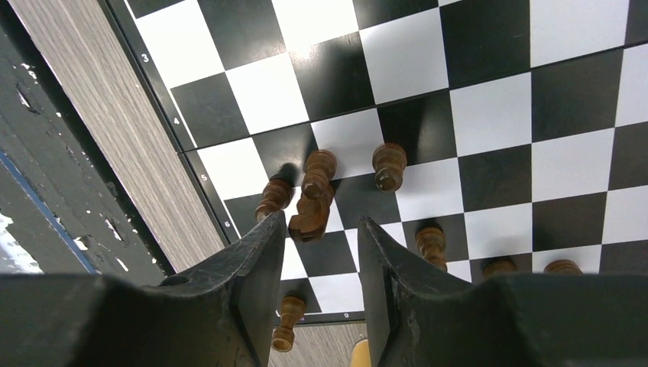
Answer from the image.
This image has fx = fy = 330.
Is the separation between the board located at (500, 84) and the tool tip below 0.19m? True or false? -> true
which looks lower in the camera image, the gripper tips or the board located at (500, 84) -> the gripper tips
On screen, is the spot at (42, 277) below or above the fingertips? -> below
